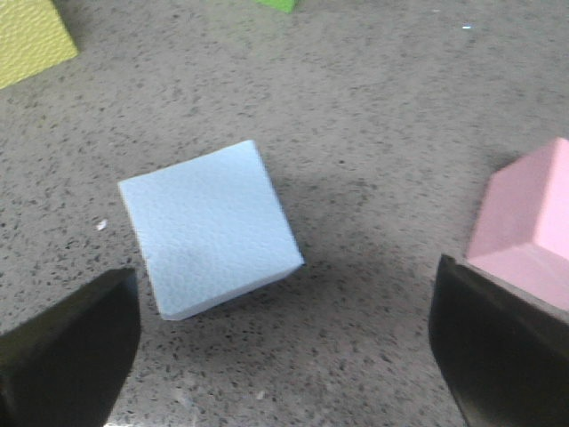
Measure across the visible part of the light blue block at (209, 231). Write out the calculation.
Actual span: about 6.0 cm
Edges: (141, 253), (282, 208)
Apparent span = sqrt((282 - 141)^2 + (253 - 208)^2) = 148 px
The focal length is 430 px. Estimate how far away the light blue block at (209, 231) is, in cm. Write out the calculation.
Depth = focal length * actual span / apparent span = 430 * 6.0 / 148 = 17.4 cm
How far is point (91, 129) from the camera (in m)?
0.25
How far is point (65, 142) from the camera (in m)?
0.24
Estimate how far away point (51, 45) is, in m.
0.24
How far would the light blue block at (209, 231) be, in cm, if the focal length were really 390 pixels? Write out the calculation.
Depth = focal length * actual span / apparent span = 390 * 6.0 / 148 = 15.8 cm
